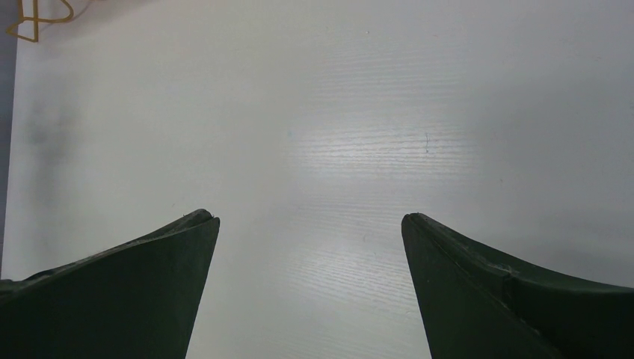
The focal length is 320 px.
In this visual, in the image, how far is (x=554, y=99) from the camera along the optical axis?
0.790ft

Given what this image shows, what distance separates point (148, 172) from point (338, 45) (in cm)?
30.4

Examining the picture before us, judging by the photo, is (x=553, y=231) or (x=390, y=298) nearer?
(x=553, y=231)

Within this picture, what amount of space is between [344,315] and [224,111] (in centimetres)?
26.3

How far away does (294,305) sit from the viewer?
1.093ft

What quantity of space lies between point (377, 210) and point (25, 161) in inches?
26.12

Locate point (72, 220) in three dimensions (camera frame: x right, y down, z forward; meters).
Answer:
(-0.392, 0.069, 0.518)

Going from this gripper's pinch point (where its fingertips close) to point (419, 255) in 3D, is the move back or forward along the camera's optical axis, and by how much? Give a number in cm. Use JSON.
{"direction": "back", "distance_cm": 2.1}

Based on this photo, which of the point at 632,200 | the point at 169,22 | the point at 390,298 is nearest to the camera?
the point at 632,200

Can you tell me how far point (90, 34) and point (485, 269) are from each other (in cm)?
64.1

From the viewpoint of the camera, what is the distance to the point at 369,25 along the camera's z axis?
0.307 meters

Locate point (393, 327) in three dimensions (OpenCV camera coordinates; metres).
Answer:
(0.071, 0.135, 0.288)

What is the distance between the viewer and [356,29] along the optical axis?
313 mm

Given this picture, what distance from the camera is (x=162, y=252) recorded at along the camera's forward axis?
9.7 cm

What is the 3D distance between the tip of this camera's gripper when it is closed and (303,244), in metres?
0.188

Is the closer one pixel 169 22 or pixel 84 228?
pixel 169 22

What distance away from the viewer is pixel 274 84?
0.353 metres

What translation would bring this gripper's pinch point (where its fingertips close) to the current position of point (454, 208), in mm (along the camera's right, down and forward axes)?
(120, 7, 120)

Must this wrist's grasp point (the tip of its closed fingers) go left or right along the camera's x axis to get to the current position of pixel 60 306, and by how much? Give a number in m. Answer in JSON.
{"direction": "left", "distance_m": 0.044}

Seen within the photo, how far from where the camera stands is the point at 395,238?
29.0cm

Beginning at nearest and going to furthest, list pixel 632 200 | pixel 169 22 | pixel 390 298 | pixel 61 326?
pixel 61 326 → pixel 632 200 → pixel 390 298 → pixel 169 22

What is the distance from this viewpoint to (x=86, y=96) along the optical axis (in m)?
0.511

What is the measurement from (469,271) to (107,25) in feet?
1.983

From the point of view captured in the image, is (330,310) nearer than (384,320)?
No

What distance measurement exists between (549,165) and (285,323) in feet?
0.919

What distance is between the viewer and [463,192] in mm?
266

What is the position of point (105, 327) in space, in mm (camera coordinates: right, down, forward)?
(-47, 33, 71)
